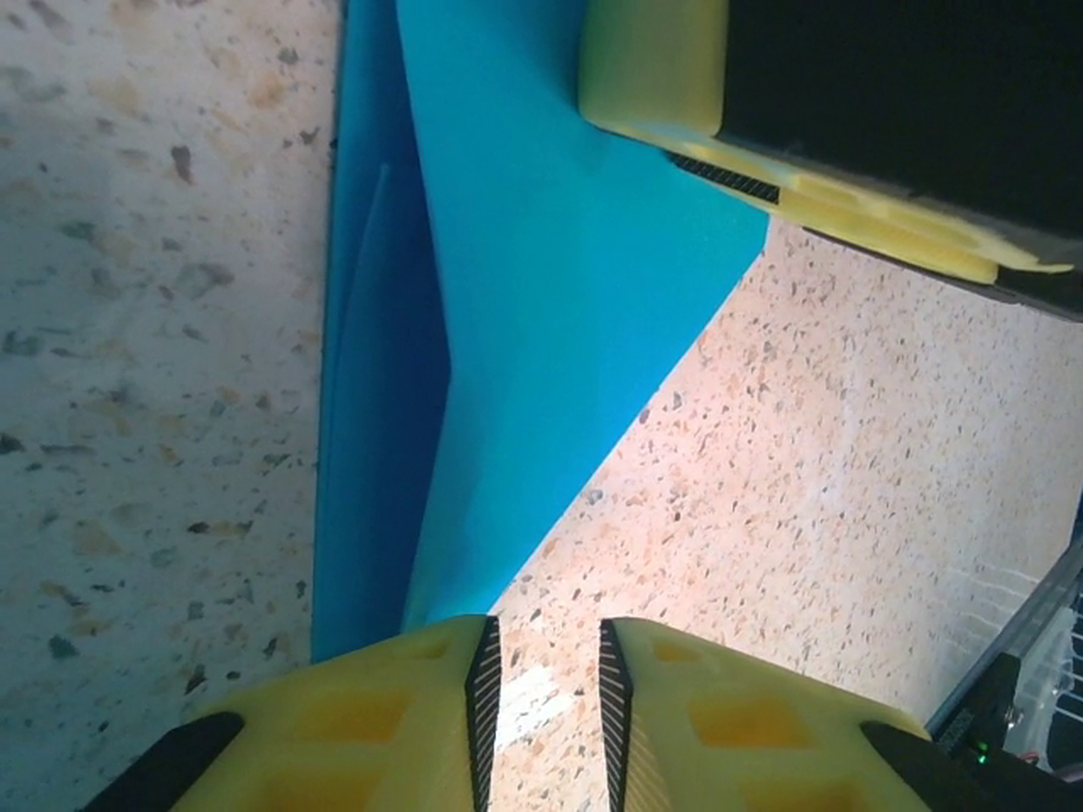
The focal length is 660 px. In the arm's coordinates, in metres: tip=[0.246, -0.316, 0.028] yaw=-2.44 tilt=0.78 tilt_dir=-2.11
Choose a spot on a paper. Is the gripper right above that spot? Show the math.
Paper: at (542, 290)
Going straight down, the gripper lands at: (472, 596)
Error right in the picture ≈ 0.014 m
Error up in the picture ≈ 0.048 m
Picture right, in the arm's axes = (cos(yaw), sin(yaw)) = (cos(-2.44), sin(-2.44)) = (-0.764, -0.645)
Picture up, in the arm's axes = (-sin(yaw), cos(yaw)) = (0.645, -0.764)
Move = error right · picture right + error up · picture up = 0.014 · (-0.764, -0.645) + 0.048 · (0.645, -0.764) = (0.020, -0.046) m
New position = tip + move = (0.246, -0.316) + (0.020, -0.046) = (0.266, -0.362) m
Length of the move = √(0.020² + (-0.046)²) = 0.050 m
Lined up (within 0.02 m)? 0.050 ≥ 0.02, so no
